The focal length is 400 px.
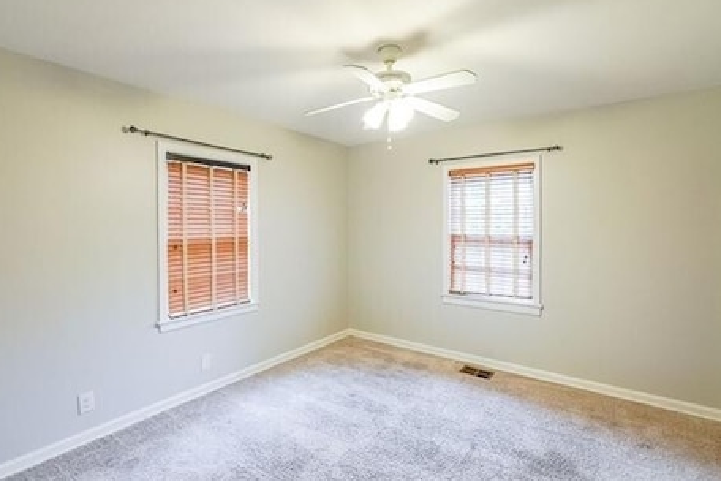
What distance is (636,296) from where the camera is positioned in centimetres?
330

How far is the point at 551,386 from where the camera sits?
3571 millimetres

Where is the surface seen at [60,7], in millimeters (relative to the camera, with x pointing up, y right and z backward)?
(1083, -1395, -1819)

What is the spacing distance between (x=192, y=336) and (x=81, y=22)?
89.0 inches

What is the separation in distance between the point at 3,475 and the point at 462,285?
3.76 m

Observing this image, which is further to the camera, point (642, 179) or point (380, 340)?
point (380, 340)

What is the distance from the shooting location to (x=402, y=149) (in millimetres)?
4489

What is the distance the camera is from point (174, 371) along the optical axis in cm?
311

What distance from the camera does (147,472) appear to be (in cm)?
226

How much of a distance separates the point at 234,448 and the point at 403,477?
3.49 ft

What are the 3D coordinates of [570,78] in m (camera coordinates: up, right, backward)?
(1.10, 1.42, -2.80)

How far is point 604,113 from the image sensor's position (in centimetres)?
339

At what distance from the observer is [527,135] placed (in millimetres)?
3728

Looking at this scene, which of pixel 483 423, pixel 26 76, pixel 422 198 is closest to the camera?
pixel 26 76

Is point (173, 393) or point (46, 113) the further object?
point (173, 393)

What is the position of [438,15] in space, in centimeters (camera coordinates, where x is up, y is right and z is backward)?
(108, 37, -194)

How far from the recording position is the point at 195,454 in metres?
2.44

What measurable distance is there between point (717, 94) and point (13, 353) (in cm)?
489

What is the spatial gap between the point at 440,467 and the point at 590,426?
124cm

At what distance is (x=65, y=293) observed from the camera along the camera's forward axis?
2.47 m

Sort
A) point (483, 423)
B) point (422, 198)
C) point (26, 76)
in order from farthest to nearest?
point (422, 198) → point (483, 423) → point (26, 76)

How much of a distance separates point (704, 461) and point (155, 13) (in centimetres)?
389

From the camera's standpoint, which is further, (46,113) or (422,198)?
(422,198)
